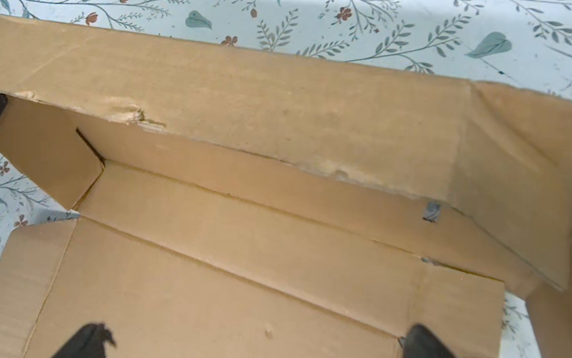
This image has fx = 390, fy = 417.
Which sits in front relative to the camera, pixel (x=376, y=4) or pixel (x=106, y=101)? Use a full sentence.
Comparing pixel (x=376, y=4) and pixel (x=106, y=101), the smaller distance from the camera belongs to pixel (x=106, y=101).

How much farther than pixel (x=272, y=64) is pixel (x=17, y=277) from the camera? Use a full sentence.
The offset in depth of pixel (x=17, y=277) relative to pixel (x=272, y=64) is 17.5 cm.

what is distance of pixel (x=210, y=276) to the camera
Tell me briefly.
Pixel (x=210, y=276) appears at a camera distance of 30.0 cm.

